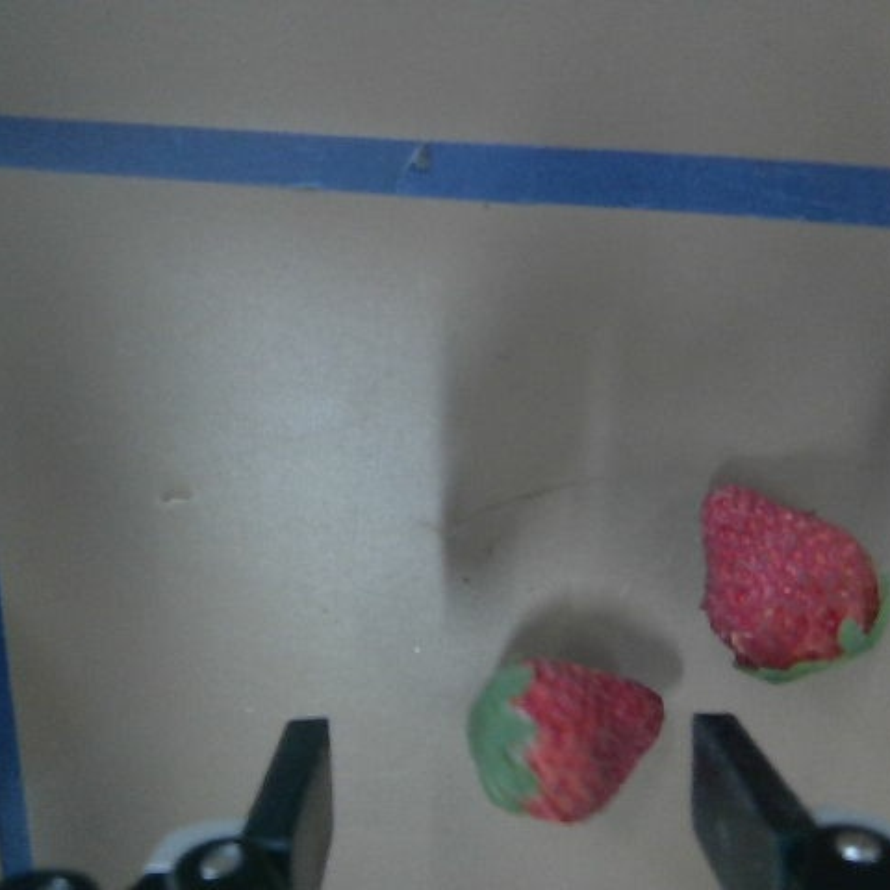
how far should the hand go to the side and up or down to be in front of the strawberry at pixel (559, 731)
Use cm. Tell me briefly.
You'd go 1.0 cm right and 0.2 cm up.

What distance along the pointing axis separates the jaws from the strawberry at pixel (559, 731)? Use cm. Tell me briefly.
I'd say 0.7 cm.

